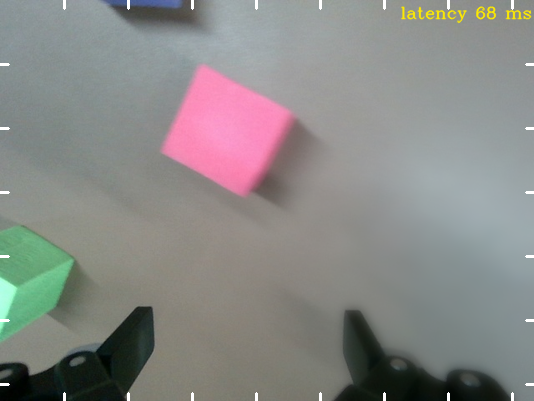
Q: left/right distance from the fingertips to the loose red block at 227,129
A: left: 1.5 cm
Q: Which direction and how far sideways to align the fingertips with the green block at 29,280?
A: left: 17.9 cm
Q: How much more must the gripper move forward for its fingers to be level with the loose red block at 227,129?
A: 3.9 cm
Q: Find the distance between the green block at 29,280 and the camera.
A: 25.3 cm
